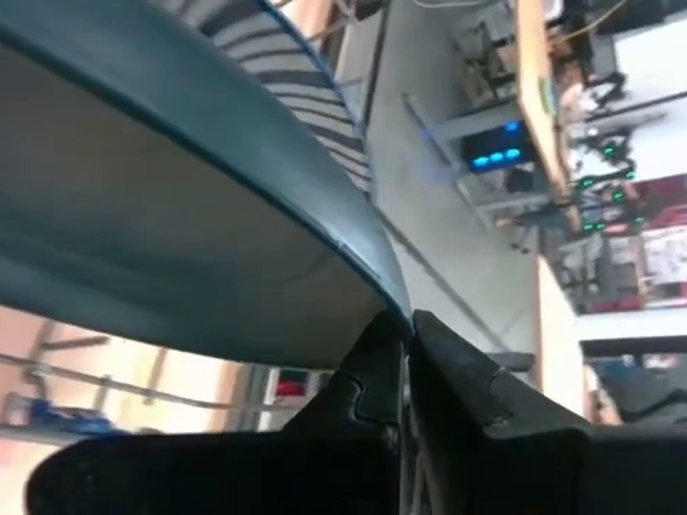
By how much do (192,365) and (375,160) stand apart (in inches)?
87.43

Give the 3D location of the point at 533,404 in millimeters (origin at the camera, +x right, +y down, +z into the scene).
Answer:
(26, 20, 64)

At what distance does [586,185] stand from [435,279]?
1565mm

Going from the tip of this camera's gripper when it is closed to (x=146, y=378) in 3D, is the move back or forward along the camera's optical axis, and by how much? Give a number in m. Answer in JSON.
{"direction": "forward", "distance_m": 0.191}

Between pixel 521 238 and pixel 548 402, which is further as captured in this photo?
pixel 521 238

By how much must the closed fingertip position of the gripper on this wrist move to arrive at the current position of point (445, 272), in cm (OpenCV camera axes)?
(64.3, 7.8, 287.1)

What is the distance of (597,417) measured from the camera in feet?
6.748

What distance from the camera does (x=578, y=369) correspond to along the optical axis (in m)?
1.977

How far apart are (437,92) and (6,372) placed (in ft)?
11.288

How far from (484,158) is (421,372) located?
11.499ft

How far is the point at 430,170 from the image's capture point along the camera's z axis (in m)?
3.023

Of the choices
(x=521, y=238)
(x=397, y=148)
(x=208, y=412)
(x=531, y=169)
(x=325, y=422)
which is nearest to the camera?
(x=325, y=422)

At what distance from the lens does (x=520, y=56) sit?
248.5 cm

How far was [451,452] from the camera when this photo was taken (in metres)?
0.069

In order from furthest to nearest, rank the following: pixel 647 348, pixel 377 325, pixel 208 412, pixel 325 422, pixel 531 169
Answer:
pixel 531 169 → pixel 647 348 → pixel 208 412 → pixel 377 325 → pixel 325 422

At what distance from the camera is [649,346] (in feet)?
5.481

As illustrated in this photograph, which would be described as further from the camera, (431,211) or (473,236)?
(473,236)

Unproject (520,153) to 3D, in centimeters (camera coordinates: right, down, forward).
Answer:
(125.3, -73.5, 323.3)

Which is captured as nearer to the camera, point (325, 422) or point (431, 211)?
point (325, 422)

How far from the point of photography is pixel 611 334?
174.6 centimetres

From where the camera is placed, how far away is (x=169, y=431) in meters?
0.307

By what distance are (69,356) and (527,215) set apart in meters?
4.113

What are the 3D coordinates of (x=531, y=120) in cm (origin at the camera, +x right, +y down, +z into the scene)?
(103.0, -74.7, 248.7)

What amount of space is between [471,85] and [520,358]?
2.699 metres

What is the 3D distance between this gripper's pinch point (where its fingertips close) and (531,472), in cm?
6.5

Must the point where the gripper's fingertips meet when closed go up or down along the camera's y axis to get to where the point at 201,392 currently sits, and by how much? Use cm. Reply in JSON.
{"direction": "down", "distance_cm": 7.5}

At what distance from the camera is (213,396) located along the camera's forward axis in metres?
0.337
